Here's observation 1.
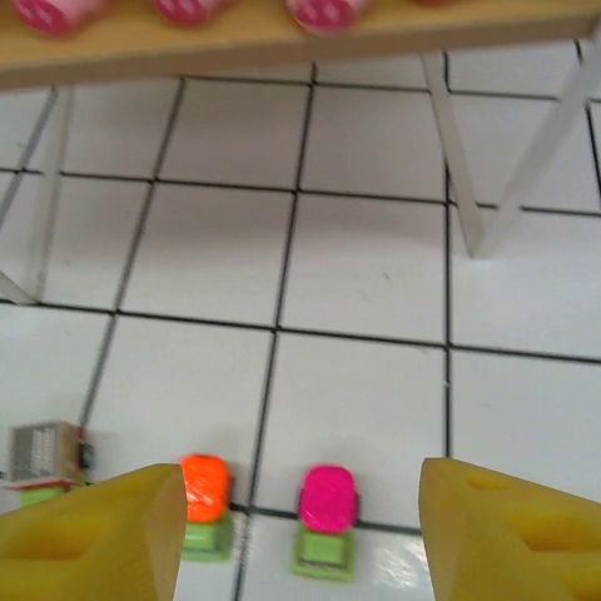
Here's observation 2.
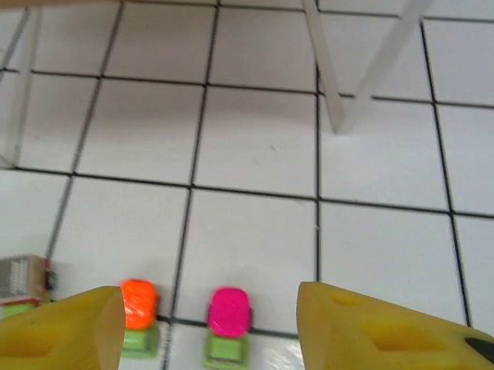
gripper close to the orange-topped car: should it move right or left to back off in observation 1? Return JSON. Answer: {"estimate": "right"}
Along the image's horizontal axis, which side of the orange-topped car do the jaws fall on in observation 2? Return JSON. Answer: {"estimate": "right"}
